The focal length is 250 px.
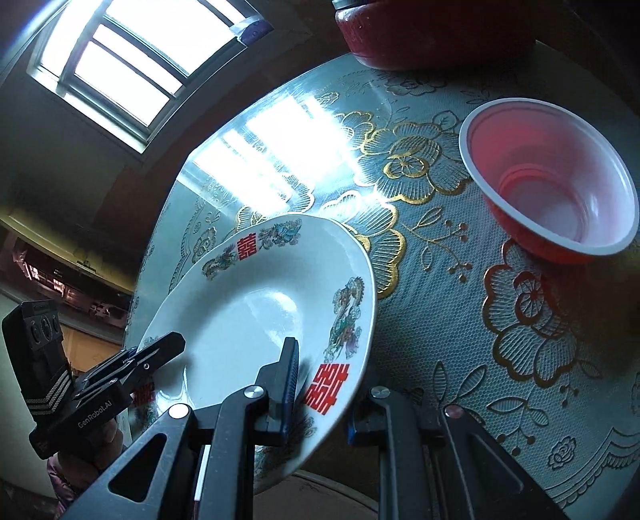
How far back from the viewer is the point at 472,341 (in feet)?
0.380

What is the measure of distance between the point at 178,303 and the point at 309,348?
0.136m

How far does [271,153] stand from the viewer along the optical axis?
318mm

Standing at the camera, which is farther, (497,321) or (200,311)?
(200,311)

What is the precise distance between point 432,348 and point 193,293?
188 millimetres

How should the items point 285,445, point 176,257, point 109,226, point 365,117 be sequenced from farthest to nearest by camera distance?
point 109,226 > point 176,257 > point 365,117 > point 285,445

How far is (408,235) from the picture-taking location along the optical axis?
0.163m

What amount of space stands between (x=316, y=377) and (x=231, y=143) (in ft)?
1.659

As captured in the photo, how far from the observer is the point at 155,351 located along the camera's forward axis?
15.2 cm

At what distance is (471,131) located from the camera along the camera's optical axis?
10.1cm

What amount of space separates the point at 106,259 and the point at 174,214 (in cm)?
189.5

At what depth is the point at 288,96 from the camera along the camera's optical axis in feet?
1.322

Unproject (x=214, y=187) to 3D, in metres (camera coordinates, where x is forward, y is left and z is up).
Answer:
(0.381, 0.175, 0.158)

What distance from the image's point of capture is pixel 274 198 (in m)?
0.264

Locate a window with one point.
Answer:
[132,60]

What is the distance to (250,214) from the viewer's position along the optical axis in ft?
0.912

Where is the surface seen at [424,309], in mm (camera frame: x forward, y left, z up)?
(139, -66, -18)
